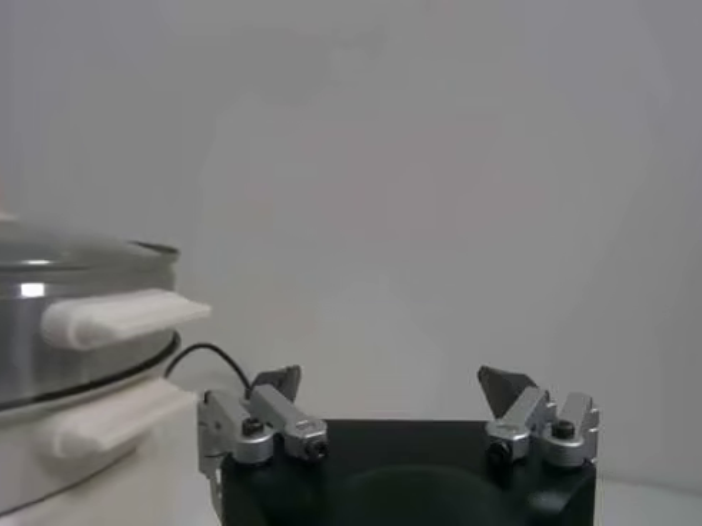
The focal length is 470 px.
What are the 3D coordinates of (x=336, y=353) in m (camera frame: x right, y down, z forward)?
(-0.017, 0.113, 0.585)

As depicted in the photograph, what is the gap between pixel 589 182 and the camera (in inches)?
18.79

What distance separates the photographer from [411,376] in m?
0.555

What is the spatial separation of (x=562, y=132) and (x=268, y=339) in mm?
429

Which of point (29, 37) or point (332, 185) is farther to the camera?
point (29, 37)

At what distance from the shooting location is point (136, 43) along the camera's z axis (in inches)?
26.02

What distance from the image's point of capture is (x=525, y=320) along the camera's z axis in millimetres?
508

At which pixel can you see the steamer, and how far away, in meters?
(23, 343), 0.234 meters

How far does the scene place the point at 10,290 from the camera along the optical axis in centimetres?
22.8

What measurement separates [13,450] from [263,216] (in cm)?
40.9

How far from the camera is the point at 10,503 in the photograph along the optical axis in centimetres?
24.3

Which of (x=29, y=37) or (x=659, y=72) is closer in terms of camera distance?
(x=659, y=72)

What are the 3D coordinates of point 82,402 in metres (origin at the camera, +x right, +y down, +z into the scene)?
(-0.147, 0.076, 0.260)

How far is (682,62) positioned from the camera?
443 millimetres

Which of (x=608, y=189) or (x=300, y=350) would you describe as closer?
(x=608, y=189)

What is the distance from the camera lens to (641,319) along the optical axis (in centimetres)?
46.7

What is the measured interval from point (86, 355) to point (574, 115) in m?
0.483

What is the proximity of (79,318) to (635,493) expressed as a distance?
0.516m
